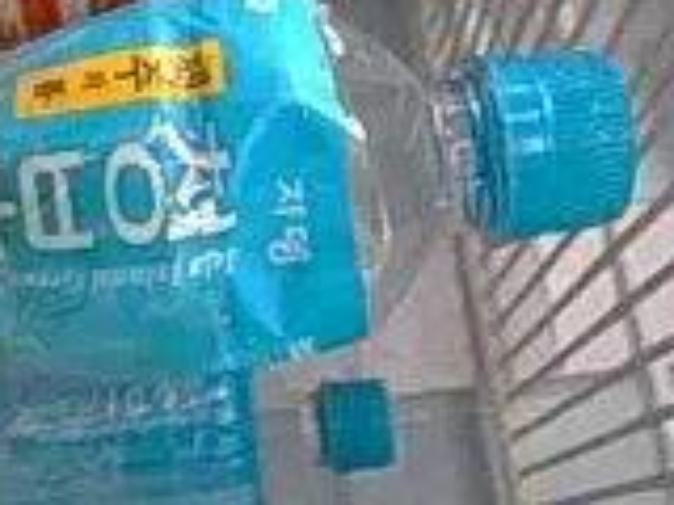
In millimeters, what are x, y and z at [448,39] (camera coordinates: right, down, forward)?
(55, -109, 472)

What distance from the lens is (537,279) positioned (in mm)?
368

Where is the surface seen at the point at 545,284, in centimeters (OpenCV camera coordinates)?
(8.2, 1.2, 37.6)

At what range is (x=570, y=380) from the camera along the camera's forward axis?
1.435 ft

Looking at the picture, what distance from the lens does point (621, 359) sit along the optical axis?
1.448 feet

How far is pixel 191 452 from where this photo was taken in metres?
0.282

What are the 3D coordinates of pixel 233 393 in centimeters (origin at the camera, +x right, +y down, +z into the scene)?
(-3.3, 4.4, 28.7)

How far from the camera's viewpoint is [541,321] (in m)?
0.373

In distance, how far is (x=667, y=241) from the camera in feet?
1.502

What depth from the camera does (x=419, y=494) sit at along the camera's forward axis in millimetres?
447

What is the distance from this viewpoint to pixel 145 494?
28.3cm

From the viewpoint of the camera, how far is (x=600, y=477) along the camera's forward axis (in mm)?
453
